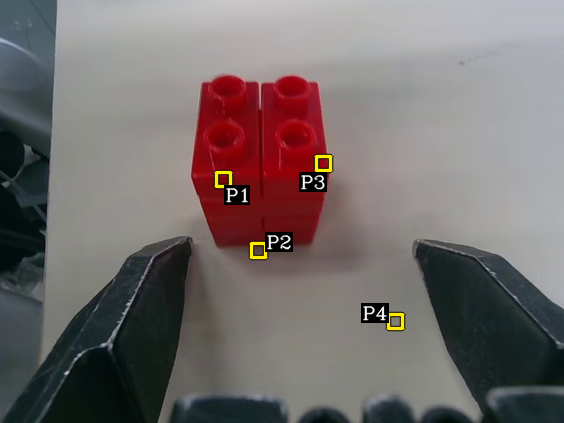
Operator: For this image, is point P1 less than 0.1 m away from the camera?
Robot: yes
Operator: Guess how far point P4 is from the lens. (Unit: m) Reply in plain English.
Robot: The camera sees point P4 at a depth of 0.096 m.
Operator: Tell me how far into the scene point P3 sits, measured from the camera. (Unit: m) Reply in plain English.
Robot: Measured from the camera, point P3 is 0.081 m away.
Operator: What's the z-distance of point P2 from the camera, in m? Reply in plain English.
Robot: From the viewpoint of this photo, point P2 is 0.106 m away.
